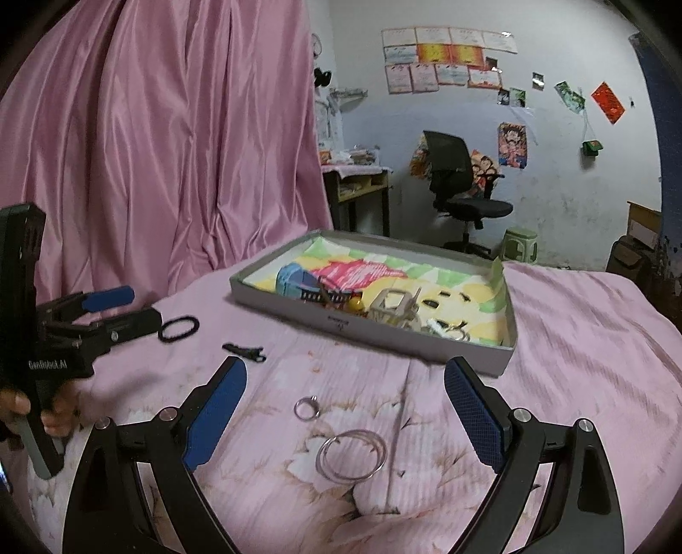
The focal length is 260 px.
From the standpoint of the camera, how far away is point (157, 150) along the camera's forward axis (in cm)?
47.5

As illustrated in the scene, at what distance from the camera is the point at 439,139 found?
1.537 metres

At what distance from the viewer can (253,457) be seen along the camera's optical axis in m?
0.144

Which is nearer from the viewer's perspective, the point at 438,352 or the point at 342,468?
the point at 342,468

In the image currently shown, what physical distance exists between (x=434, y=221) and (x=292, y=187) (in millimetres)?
1386

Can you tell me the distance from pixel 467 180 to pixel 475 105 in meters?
0.666

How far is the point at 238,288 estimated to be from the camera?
0.322 m

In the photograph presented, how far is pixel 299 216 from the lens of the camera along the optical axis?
1.035m

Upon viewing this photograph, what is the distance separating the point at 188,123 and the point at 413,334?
2.405 ft

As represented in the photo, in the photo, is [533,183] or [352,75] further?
[352,75]

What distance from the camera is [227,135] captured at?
2.576 feet

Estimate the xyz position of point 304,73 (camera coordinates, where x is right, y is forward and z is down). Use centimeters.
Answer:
(-18.4, 93.3, -101.7)

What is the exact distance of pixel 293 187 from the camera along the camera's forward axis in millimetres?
1005

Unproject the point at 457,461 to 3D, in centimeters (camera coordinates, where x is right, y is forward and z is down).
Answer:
(7.8, 13.7, 11.8)

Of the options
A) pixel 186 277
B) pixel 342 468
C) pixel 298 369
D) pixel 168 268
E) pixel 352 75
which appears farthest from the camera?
pixel 352 75

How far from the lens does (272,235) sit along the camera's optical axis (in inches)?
35.43

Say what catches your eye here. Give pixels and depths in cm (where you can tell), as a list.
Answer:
- bed (576,324)
- tray (426,347): 23.8 cm

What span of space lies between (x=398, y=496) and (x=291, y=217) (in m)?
1.018
